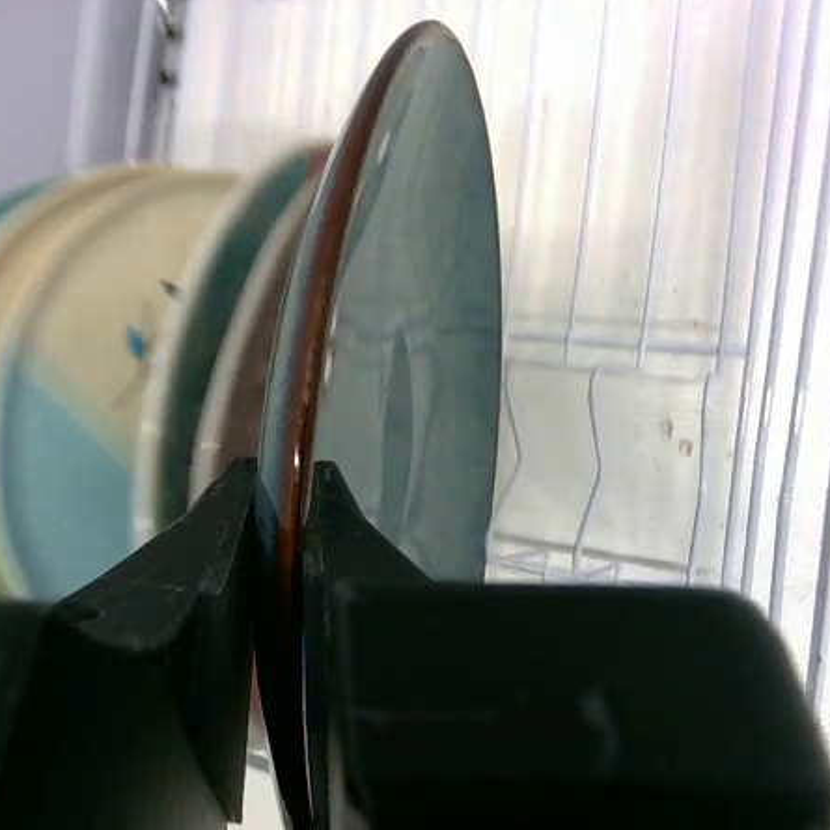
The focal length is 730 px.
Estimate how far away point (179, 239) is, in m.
0.274
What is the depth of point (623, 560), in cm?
33.7
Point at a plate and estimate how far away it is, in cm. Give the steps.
Pixel: (58, 439)
Edge pixels: (26, 584), (141, 181)
Size in pixels = sqrt((141 - 26)**2 + (584 - 181)**2) = 419 px
Real size ~ 14.4 cm
Depth = focal length * real size / size in pixels = 730 * 14.4 / 419 = 25.1 cm
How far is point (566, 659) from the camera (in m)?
0.032
